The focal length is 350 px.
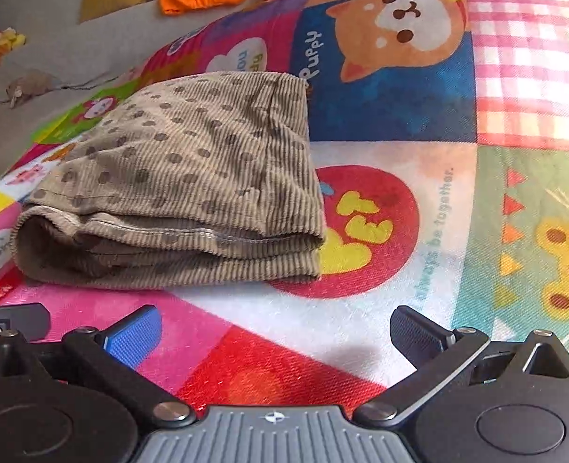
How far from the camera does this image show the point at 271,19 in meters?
0.389

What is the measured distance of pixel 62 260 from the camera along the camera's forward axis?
18.8 centimetres

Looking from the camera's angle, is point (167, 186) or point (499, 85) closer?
point (167, 186)

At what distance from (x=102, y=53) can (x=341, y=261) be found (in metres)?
1.342

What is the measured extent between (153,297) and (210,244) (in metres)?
0.044

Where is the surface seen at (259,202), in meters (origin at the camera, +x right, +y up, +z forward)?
(-0.014, 0.016, 0.195)

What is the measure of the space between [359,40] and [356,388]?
0.303 metres

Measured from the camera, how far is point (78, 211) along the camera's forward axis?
0.187 meters

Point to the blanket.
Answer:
(529, 104)

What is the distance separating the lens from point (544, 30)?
0.206m

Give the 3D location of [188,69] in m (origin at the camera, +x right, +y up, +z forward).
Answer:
(-0.141, 0.240, 0.470)

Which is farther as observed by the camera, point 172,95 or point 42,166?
point 42,166

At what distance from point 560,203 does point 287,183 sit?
18.1 centimetres

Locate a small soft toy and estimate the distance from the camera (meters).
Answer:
(0,40), 1.242 meters

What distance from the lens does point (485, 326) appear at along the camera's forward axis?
0.150 metres

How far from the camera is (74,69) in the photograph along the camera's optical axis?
116.5cm

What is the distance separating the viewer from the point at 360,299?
17.9 centimetres

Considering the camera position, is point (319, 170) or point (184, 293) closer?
point (184, 293)

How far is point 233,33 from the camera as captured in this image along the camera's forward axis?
427 millimetres
